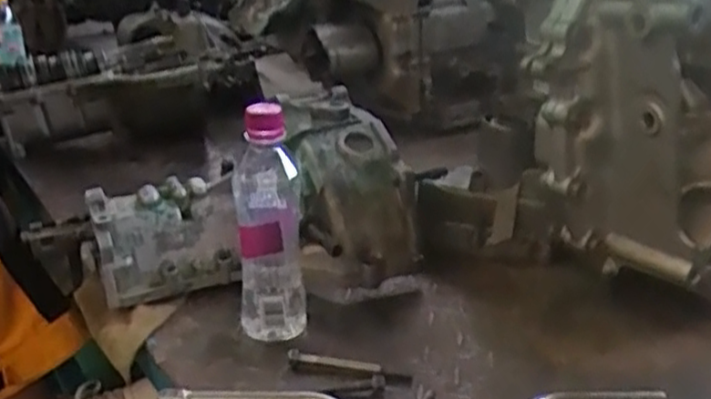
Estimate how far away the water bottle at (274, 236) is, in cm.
59.3
